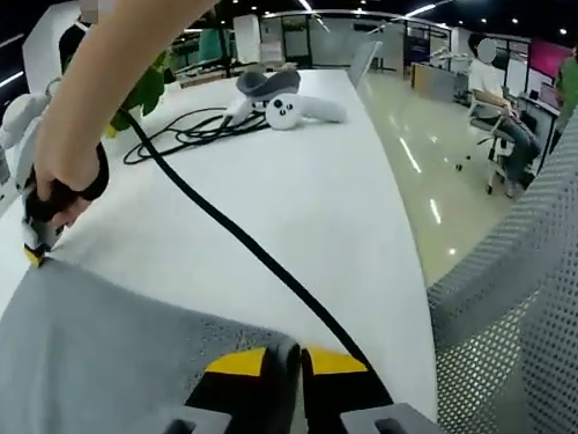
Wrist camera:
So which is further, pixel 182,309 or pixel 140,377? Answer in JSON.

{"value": "pixel 182,309"}

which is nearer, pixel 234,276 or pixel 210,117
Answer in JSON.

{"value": "pixel 234,276"}

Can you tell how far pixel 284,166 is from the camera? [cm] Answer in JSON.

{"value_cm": 28.8}

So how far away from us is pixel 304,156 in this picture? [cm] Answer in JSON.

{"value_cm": 30.5}

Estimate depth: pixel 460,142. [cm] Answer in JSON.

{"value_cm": 241.5}

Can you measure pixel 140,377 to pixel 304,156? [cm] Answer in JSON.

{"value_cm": 28.6}

